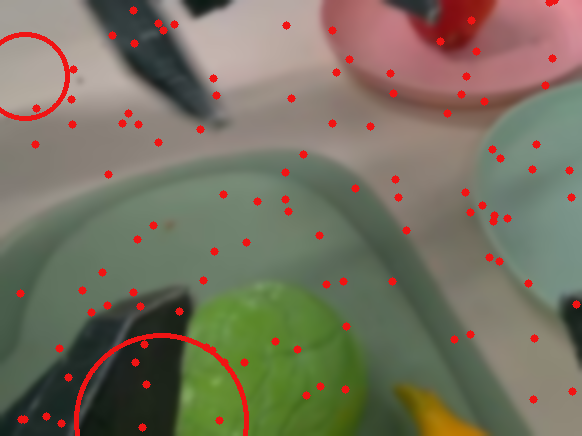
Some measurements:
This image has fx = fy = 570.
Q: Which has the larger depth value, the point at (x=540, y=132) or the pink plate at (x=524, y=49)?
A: Farther: the pink plate at (x=524, y=49)
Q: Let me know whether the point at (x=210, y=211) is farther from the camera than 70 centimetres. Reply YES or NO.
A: NO
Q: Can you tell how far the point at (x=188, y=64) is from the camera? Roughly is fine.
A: Maybe 20 centimetres.
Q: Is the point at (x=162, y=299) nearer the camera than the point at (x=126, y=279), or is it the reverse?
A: Looks like the point at (x=162, y=299).
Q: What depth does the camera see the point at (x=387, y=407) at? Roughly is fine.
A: It's roughly 22 centimetres from the lens.
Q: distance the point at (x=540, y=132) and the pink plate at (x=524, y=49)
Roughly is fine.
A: That's roughly 10 centimetres.
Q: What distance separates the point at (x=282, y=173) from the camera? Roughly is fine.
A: Approximately 32 centimetres.
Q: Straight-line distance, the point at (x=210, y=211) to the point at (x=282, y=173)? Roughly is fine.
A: 5 centimetres
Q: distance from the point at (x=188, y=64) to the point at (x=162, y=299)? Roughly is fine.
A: Straight line: 13 centimetres.
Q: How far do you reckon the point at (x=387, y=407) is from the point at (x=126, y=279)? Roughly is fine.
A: Estimated: 14 centimetres.
